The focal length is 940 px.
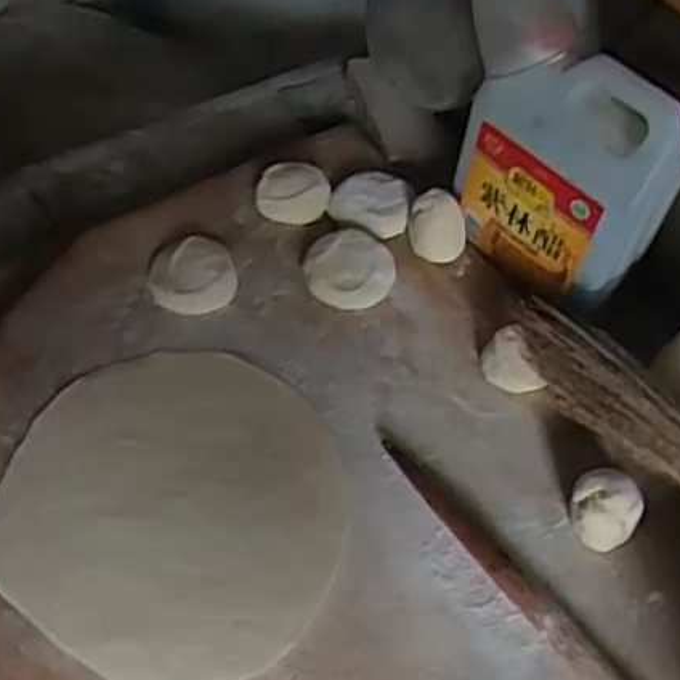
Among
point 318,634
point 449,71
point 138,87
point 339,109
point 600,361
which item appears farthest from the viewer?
point 138,87

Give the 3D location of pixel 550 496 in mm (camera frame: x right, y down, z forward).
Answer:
(146, 108, 663)

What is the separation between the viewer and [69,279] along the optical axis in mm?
744

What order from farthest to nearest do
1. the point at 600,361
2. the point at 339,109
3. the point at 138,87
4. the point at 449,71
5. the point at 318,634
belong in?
the point at 138,87, the point at 339,109, the point at 449,71, the point at 600,361, the point at 318,634

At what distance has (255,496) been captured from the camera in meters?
0.643

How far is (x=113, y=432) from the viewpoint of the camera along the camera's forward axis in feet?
2.192

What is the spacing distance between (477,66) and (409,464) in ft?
0.981

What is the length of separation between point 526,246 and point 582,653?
0.302 meters

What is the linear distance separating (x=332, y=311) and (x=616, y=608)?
29.1 centimetres

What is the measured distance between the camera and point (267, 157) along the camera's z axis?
2.738 ft

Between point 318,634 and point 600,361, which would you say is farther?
point 600,361

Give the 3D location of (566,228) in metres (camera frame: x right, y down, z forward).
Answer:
(0.167, -0.082, 0.696)

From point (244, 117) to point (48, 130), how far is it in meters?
0.526

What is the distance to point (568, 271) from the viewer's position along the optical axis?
72.1 cm

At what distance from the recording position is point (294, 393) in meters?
0.695

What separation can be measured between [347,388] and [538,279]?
17.9 centimetres

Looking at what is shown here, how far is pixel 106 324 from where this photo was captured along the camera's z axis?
28.35 inches

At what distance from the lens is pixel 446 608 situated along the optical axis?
0.617 m

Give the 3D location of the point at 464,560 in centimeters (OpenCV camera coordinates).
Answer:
(8.2, 14.6, 63.2)

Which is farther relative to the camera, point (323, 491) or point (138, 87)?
point (138, 87)

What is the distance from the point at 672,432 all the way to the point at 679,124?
0.664 feet

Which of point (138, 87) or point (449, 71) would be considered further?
point (138, 87)

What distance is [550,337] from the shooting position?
2.214 ft
